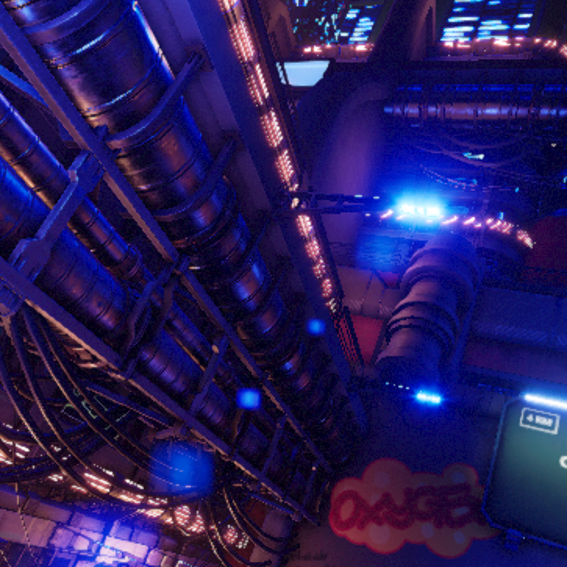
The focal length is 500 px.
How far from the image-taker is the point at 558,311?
24928mm

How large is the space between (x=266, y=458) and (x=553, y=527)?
12031mm

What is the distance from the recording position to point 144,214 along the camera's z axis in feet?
27.1

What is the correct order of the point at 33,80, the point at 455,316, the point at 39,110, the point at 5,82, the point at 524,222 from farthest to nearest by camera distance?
the point at 524,222
the point at 455,316
the point at 39,110
the point at 5,82
the point at 33,80

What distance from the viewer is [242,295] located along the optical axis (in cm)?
1099

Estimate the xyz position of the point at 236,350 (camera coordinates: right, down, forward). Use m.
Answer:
(-1.11, 1.67, 11.83)

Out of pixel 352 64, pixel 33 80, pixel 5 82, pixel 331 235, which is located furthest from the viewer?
pixel 352 64

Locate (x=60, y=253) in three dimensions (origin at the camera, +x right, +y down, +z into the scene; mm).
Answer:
(-3136, -362, 7195)

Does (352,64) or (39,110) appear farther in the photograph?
(352,64)

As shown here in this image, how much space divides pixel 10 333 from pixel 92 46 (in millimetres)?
4235

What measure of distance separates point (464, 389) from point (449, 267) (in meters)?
5.49

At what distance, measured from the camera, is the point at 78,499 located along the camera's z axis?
43.3 ft

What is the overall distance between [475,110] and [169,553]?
122 ft

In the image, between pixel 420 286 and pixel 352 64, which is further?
pixel 352 64

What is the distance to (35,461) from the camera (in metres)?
7.89

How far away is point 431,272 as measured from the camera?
22.9m

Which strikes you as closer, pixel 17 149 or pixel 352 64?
pixel 17 149

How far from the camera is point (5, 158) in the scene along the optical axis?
738cm

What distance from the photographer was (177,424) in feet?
32.9

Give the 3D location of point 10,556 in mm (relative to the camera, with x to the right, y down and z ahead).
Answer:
(-6999, 7013, 11928)

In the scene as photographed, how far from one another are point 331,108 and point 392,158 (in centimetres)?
1484

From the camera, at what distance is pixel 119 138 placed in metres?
7.37

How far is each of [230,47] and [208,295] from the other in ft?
14.3
